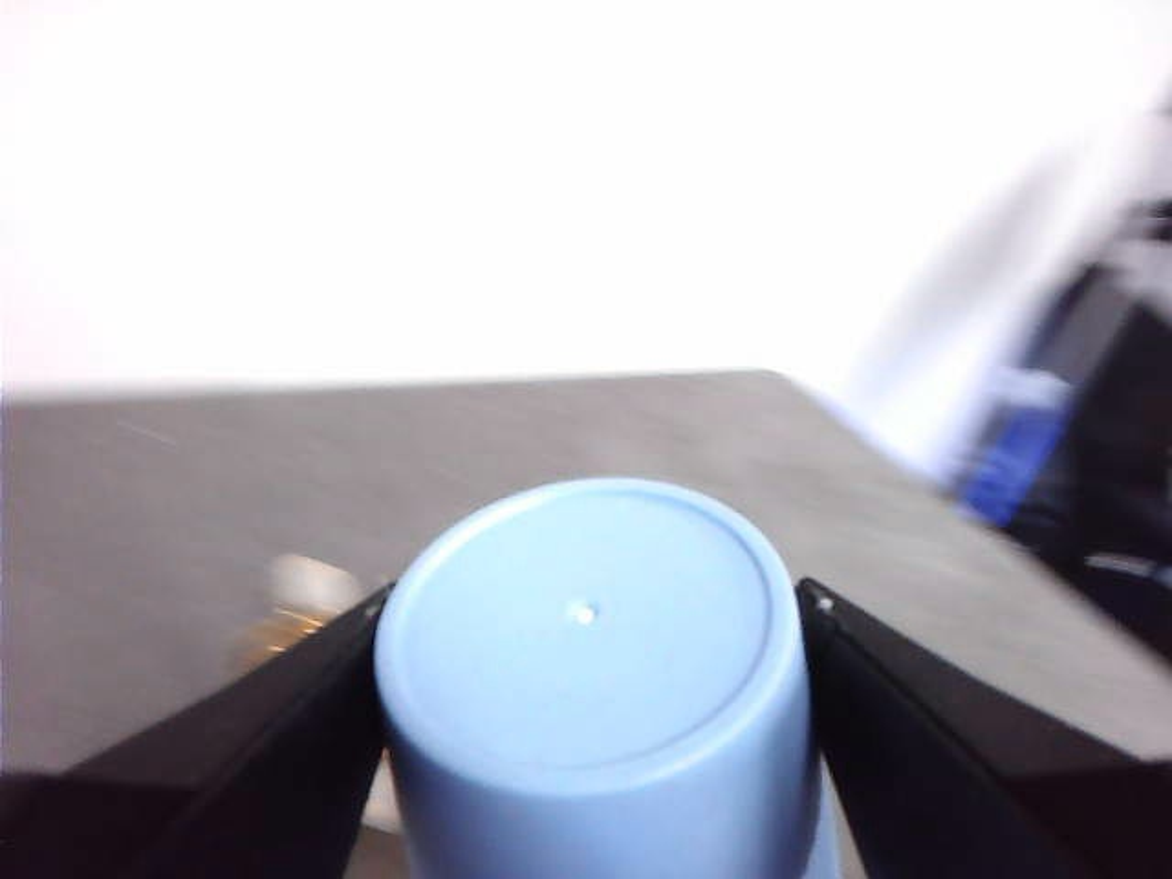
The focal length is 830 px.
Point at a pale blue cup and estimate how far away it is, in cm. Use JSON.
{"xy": [592, 663], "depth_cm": 9.8}
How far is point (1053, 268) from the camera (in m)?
1.27
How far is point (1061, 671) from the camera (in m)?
0.73
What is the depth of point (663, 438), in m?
0.87
